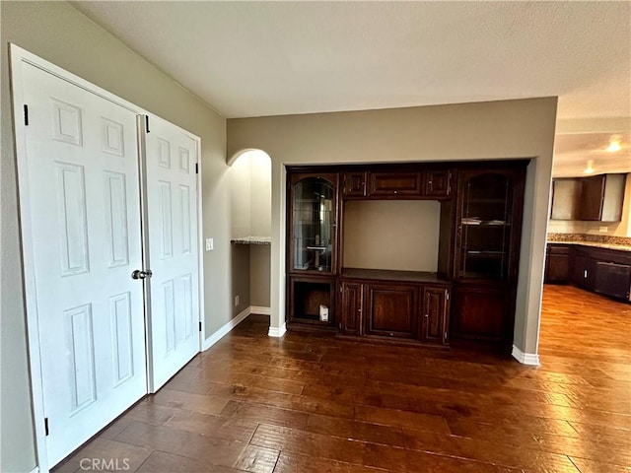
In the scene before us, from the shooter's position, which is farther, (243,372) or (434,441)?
(243,372)

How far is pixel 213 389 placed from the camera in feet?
7.61

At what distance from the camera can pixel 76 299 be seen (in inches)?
65.1

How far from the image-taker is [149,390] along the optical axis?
7.36 ft

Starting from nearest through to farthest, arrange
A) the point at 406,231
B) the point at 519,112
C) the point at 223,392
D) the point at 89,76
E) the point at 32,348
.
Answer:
the point at 32,348 → the point at 89,76 → the point at 223,392 → the point at 519,112 → the point at 406,231

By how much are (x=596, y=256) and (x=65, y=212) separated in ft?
26.0

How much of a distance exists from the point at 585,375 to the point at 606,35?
9.10ft

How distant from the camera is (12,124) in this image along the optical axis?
1.33m

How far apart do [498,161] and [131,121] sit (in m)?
3.33

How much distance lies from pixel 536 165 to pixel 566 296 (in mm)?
4143

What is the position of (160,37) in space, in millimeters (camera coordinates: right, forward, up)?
(-1029, 1849, 1316)

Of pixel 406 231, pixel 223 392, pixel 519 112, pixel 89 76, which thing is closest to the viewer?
pixel 89 76

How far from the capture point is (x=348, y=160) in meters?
3.08

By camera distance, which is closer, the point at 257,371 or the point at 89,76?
the point at 89,76

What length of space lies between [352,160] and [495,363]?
8.38 ft

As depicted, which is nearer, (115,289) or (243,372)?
(115,289)

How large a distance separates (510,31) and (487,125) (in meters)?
1.17

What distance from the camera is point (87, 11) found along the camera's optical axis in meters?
1.62

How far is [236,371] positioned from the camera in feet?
8.48

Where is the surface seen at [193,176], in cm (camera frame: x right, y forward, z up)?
(-118, 270, 58)

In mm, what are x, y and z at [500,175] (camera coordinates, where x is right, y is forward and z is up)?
(1971, 2975, 646)

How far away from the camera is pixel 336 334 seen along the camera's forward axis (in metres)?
3.35

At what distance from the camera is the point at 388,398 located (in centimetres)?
222
